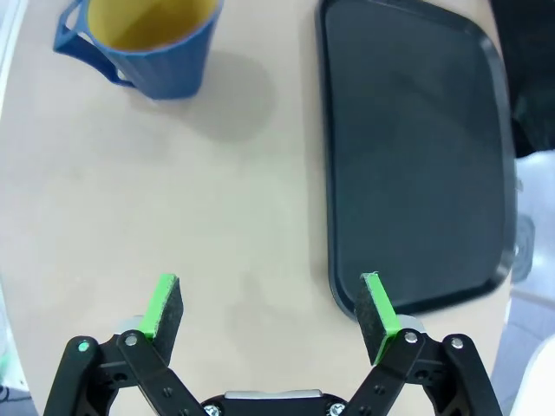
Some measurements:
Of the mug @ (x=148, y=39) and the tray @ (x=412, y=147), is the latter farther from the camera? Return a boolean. True
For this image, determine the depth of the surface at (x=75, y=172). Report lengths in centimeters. About 22.9 centimetres
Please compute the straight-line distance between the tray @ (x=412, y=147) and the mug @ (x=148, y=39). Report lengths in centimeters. About 26.1 centimetres
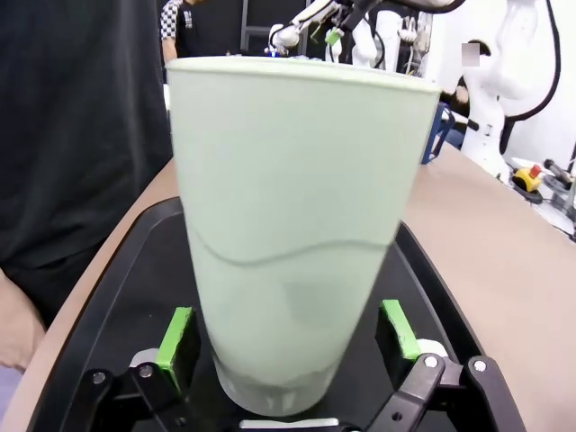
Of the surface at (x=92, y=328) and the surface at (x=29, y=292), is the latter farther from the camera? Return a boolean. True
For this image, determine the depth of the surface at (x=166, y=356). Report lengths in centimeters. About 9.7 centimetres
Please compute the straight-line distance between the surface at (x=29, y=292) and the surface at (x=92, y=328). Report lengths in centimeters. About 14.9 centimetres
